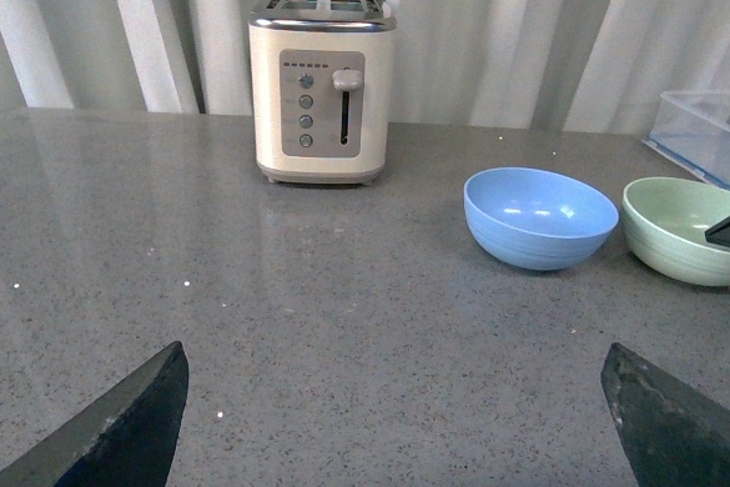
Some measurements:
fingers to the cream toaster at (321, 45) forward along the gripper's axis: 443 millimeters
pre-approach fingertip alignment for the cream toaster: 30 millimeters to the left, then 5 millimeters up
